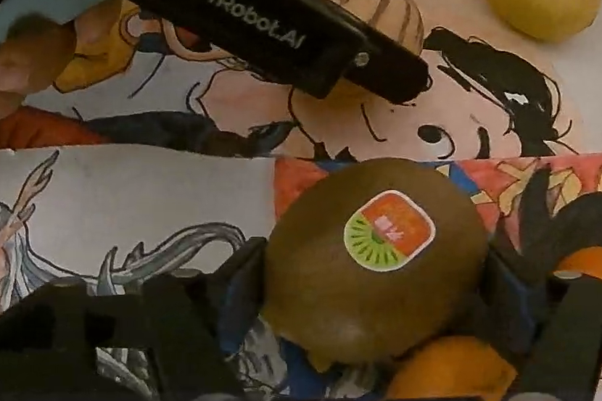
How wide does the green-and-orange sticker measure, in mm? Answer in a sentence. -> I'd estimate 19mm.
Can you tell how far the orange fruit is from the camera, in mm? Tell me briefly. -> 122mm or so.
